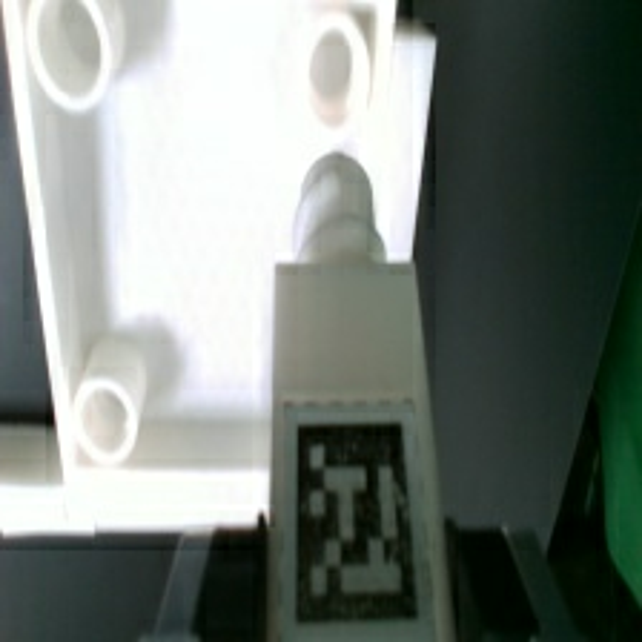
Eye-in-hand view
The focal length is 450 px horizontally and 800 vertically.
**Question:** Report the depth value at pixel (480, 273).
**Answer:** roughly 27.4 cm

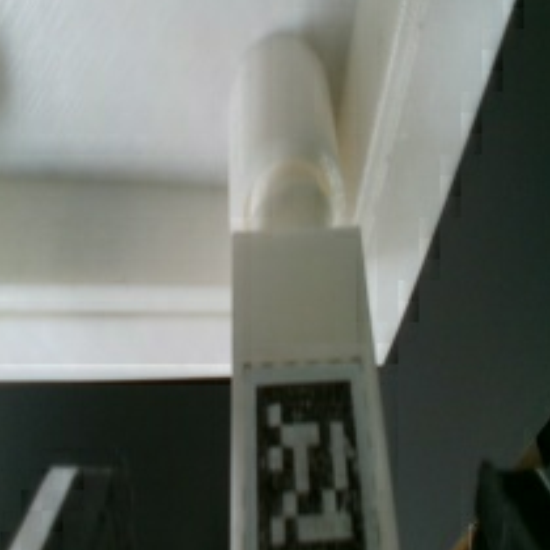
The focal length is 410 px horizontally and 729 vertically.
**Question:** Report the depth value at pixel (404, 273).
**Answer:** roughly 13.2 cm

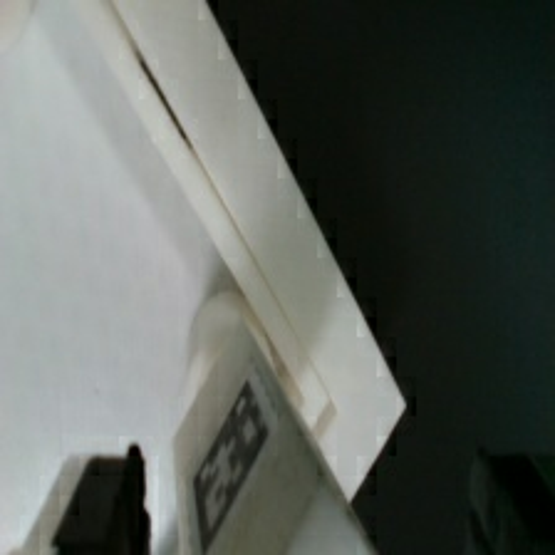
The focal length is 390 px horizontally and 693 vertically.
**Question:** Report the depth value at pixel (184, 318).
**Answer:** roughly 15.0 cm

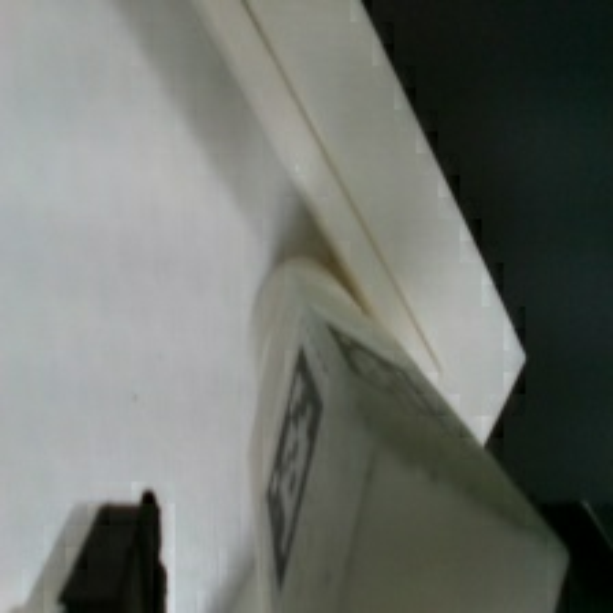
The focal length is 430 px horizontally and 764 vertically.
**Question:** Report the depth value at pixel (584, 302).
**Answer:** roughly 16.6 cm

